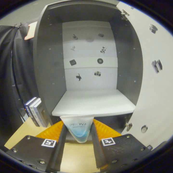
the white back panel @ x=88, y=76 depth value: 0.538 metres.
deeper object, point x=63, y=34 vs point x=44, y=89: Point x=63, y=34.
depth separation point x=44, y=87 to point x=57, y=56: 0.134 metres.
point x=140, y=95 depth (from camera): 0.260 metres.
Euclidean distance point x=57, y=56 to the white back panel @ x=88, y=76: 0.259 metres.
Euclidean point x=44, y=89–point x=44, y=87: 0.009 metres.
point x=139, y=115 camera depth: 0.240 metres.
distance point x=18, y=112 to point x=139, y=115: 1.073 metres.
